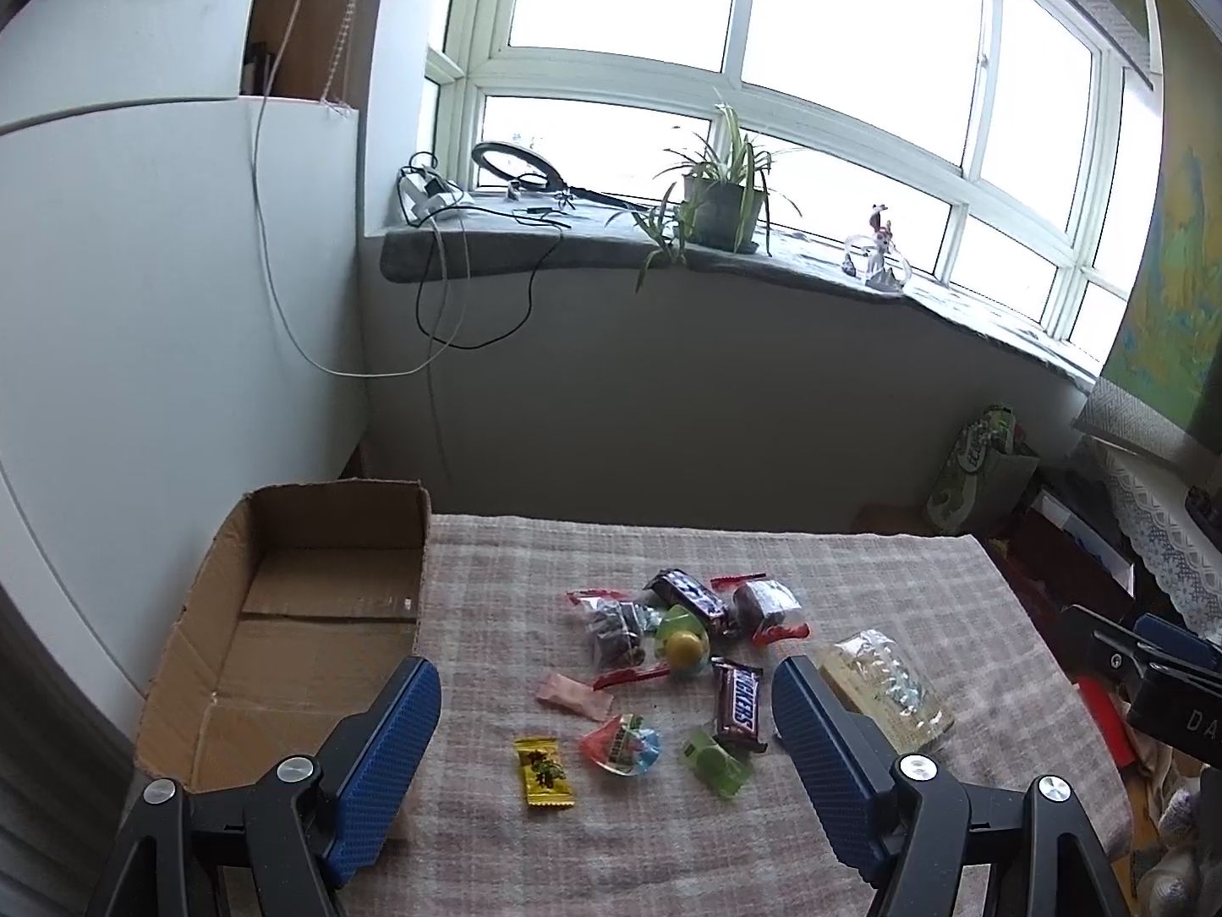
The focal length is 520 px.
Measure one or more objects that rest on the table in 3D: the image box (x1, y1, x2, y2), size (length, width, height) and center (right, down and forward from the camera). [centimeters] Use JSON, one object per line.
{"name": "green wrapped candy", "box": [682, 728, 751, 799], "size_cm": [4.4, 1.8, 1.6], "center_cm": [6.4, 18.5, 27.4]}
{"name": "clear plastic snack package", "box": [578, 714, 661, 777], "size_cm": [4.1, 3.7, 1.6], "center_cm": [0.6, 17.4, 27.9]}
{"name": "brown Snickers bar", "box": [712, 657, 768, 753], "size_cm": [6.7, 3.4, 1.8], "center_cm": [8.7, 16.4, 31.2]}
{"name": "clear plastic snack package", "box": [567, 589, 670, 690], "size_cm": [7.1, 6.5, 2.9], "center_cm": [1.1, 12.2, 35.1]}
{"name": "red clear snack packet", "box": [710, 574, 810, 647], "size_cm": [7.4, 4.6, 3.4], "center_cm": [11.7, 11.5, 38.3]}

